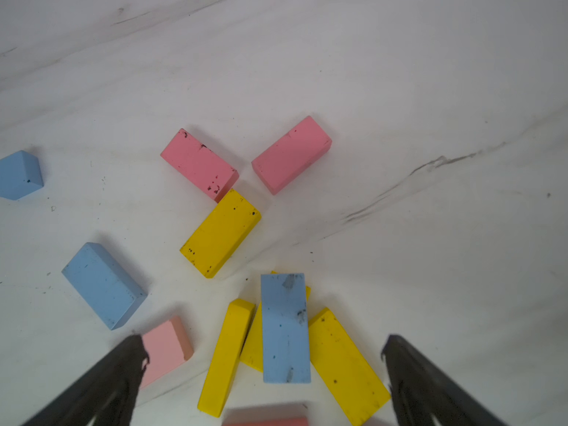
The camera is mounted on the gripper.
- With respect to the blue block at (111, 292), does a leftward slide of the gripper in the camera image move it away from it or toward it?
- Toward it.
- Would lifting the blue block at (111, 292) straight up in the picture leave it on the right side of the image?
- No.
